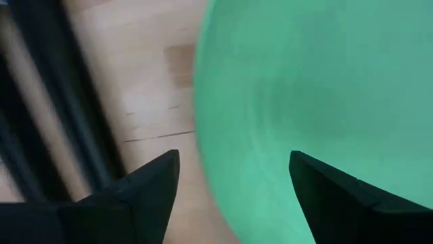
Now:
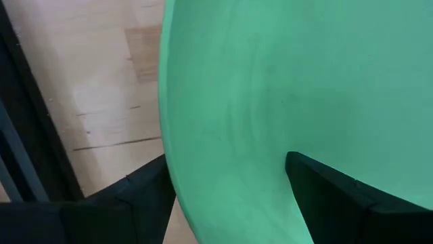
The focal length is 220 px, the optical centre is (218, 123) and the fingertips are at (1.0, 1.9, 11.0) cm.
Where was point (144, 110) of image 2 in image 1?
[180, 109]
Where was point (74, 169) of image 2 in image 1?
[123, 157]
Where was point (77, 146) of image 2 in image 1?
[126, 139]
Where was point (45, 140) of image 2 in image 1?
[103, 134]
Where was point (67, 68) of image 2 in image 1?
[121, 78]
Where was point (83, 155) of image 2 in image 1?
[131, 146]
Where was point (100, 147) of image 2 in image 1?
[144, 139]
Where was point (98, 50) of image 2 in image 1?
[145, 63]
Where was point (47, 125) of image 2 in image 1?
[104, 122]
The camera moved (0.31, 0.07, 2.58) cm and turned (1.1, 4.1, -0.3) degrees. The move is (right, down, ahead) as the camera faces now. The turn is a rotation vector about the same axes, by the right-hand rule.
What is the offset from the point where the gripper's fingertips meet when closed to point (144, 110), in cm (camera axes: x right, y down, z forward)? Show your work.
Match in image 1: (180, 109)
Lens distortion: small
With the camera's turn undone = (180, 109) rotated by (-1.1, -4.1, 0.3) degrees = (164, 113)
Disparity in x = 164 - 144 = 20 px
Pixels from centre = 164 - 218 = -54 px
Depth = (focal length · move right - pixels from centre · move ahead) / disparity = (220 · 0.31 - (-54) · 2.58) / 20 = (68.2 - (-139.32)) / 20 = 207.52 / 20 = 10.4 cm
Right of the camera = (x - centre x) · depth / focal length = (144 - 218) · 10.4 / 220 = -3.5 cm
Down from the camera = (y - centre y) · depth / focal length = (110 - 123) · 10.4 / 220 = -0.6 cm
Offset = (right, down, depth) - fingertips = (-3.5, -0.6, 10.4) - (1.0, 1.9, 11.0) = (-4.5, -2.5, -0.6) cm
Would closing now pinch that exact spot? no
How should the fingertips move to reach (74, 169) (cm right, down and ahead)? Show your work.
Match in image 1: (123, 157)
Lens distortion: small
With the camera's turn undone = (123, 157) rotated by (-1.1, -4.1, 0.3) degrees = (103, 162)
Disparity in x = 103 - 74 = 29 px
Pixels from centre = 103 - 218 = -115 px
Depth = (focal length · move right - pixels from centre · move ahead) / disparity = (220 · 0.31 - (-115) · 2.58) / 29 = (68.2 - (-296.7)) / 29 = 364.9 / 29 = 12.6 cm
Right of the camera = (x - centre x) · depth / focal length = (74 - 218) · 12.6 / 220 = -8.2 cm
Down from the camera = (y - centre y) · depth / focal length = (169 - 123) · 12.6 / 220 = 2.6 cm
Offset = (right, down, depth) - fingertips = (-8.2, 2.6, 12.6) - (1.0, 1.9, 11.0) = (-9.2, 0.7, 1.6) cm
Would closing now pinch that exact spot? no
